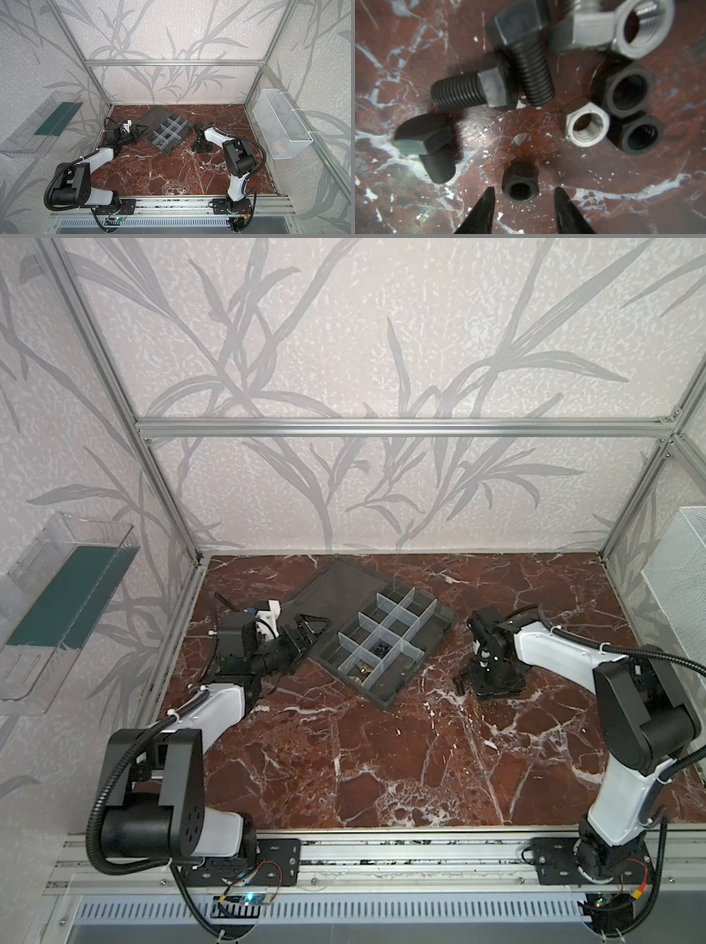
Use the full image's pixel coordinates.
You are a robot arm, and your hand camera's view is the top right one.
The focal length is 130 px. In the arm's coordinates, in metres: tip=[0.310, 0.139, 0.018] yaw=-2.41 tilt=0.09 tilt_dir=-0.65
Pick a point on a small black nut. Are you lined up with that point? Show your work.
Small black nut: pixel (519, 187)
Spot straight below the gripper: (521, 193)
Gap right in the image ≈ -0.002 m
Gap up in the image ≈ 0.003 m
Image right, in the arm's axes = (cos(yaw), sin(yaw)) = (cos(-2.41), sin(-2.41)) = (-0.744, -0.668)
Image up, in the arm's axes = (-sin(yaw), cos(yaw)) = (0.668, -0.744)
Move = gap right * image right + gap up * image up = -0.002 * (-0.744, -0.668) + 0.003 * (0.668, -0.744) = (0.003, -0.001) m
Goal = tip + move = (0.310, 0.139) + (0.003, -0.001) = (0.313, 0.138) m
Length of the move = sqrt(0.003^2 + (-0.001)^2) = 0.003 m
Lined up (within 0.02 m)? 0.003 < 0.02, so yes
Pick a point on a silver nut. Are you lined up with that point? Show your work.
Silver nut: pixel (586, 124)
Spot straight below the gripper: (521, 193)
Gap right in the image ≈ 0.041 m
Gap up in the image ≈ 0.048 m
Image right, in the arm's axes = (cos(yaw), sin(yaw)) = (cos(-2.41), sin(-2.41)) = (-0.744, -0.668)
Image up, in the arm's axes = (-sin(yaw), cos(yaw)) = (0.668, -0.744)
Move = gap right * image right + gap up * image up = 0.041 * (-0.744, -0.668) + 0.048 * (0.668, -0.744) = (0.002, -0.063) m
Goal = tip + move = (0.310, 0.139) + (0.002, -0.063) = (0.312, 0.076) m
Length of the move = sqrt(0.002^2 + (-0.063)^2) = 0.063 m
Lined up (within 0.02 m)? 0.063 >= 0.02, so no
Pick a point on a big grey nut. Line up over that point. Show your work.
Big grey nut: pixel (640, 26)
Spot straight below the gripper: (521, 193)
Gap right in the image ≈ 0.055 m
Gap up in the image ≈ 0.096 m
Image right, in the arm's axes = (cos(yaw), sin(yaw)) = (cos(-2.41), sin(-2.41)) = (-0.744, -0.668)
Image up, in the arm's axes = (-sin(yaw), cos(yaw)) = (0.668, -0.744)
Move = gap right * image right + gap up * image up = 0.055 * (-0.744, -0.668) + 0.096 * (0.668, -0.744) = (0.023, -0.108) m
Goal = tip + move = (0.310, 0.139) + (0.023, -0.108) = (0.333, 0.031) m
Length of the move = sqrt(0.023^2 + (-0.108)^2) = 0.110 m
Lined up before moving (within 0.02 m)? 0.110 >= 0.02, so no
